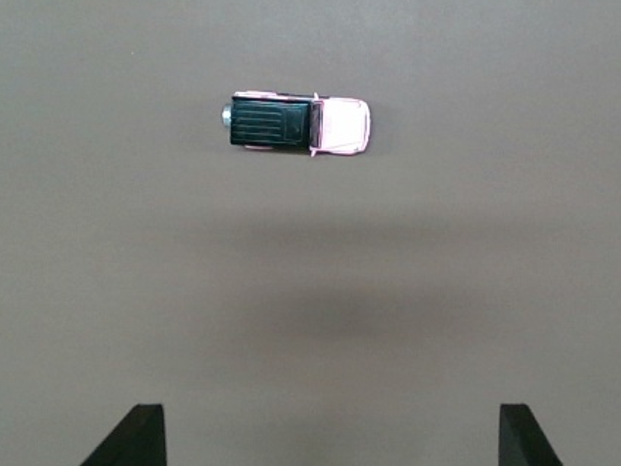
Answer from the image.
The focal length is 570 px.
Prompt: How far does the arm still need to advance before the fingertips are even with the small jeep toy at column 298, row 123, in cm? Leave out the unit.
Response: 34.5

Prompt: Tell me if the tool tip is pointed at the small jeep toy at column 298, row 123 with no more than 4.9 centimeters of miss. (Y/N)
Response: N

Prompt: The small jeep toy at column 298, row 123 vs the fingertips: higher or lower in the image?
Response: higher

